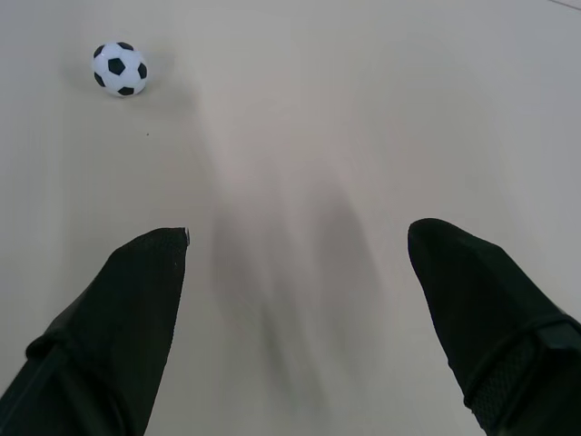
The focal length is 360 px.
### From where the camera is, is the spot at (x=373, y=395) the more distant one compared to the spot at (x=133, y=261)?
yes

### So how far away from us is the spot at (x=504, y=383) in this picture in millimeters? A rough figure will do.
63mm

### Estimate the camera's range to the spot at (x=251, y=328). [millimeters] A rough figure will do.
124mm

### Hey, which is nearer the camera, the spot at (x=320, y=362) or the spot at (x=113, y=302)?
the spot at (x=113, y=302)

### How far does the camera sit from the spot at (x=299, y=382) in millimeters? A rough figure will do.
117mm

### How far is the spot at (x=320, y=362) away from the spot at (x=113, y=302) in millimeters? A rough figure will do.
79mm

